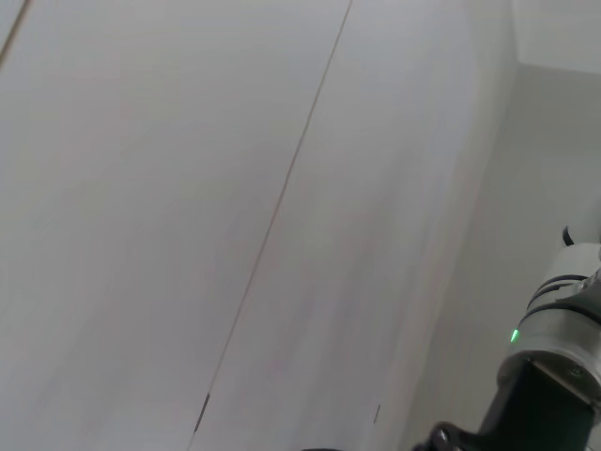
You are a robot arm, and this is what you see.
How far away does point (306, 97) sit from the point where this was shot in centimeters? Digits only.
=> 67.1
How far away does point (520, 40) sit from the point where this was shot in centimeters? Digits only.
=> 167.7
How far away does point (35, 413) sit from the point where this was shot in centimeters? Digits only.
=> 43.2
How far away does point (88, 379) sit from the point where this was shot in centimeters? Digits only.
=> 47.1
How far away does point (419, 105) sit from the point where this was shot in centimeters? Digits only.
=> 102.5
